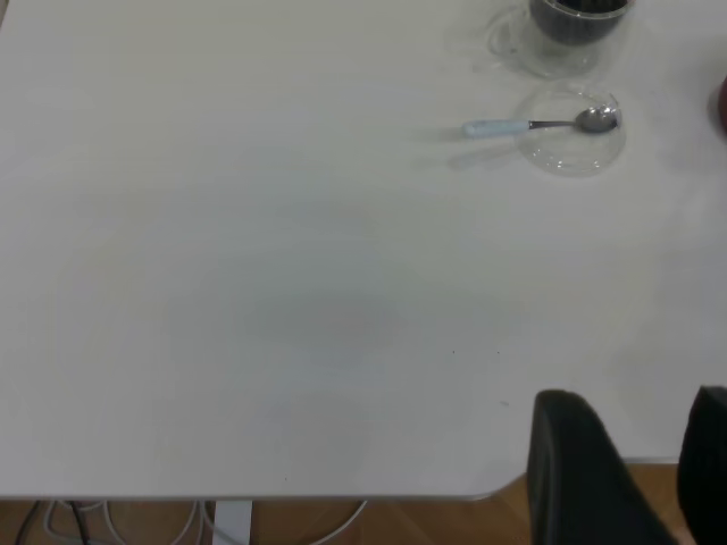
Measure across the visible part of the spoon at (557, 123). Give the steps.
True size: about 12.7 cm
Edge pixels: (462, 132), (619, 118)
Size in the image = sqrt((619 - 462)^2 + (132 - 118)^2) = 158 px
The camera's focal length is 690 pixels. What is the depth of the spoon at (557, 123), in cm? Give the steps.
Distance from the camera = focal length * true size / size in the image = 690 * 12.7 / 158 = 55.5 cm
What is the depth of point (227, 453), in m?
0.45
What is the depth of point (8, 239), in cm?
51.4
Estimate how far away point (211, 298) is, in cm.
49.9
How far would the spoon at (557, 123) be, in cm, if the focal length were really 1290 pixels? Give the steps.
Distance from the camera = focal length * true size / size in the image = 1290 * 12.7 / 158 = 103.7 cm
